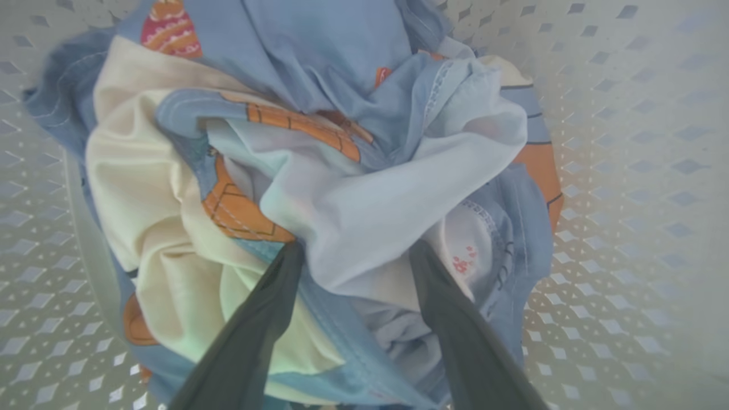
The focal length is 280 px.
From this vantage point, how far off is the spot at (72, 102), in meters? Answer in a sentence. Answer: The camera is separated from the spot at (72, 102) by 0.106 m.
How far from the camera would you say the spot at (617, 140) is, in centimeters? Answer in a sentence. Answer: The spot at (617, 140) is at a depth of 11.3 cm.
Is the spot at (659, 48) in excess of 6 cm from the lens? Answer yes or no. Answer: yes
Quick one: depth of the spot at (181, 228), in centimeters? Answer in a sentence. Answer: Measured from the camera, the spot at (181, 228) is 8.9 cm away.
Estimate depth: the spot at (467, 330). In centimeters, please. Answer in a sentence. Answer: In camera coordinates, the spot at (467, 330) has a depth of 6.3 cm.
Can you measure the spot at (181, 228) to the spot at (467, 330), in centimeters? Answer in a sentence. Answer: In the real scene, the spot at (181, 228) and the spot at (467, 330) are separated by 8.8 cm, point to point.
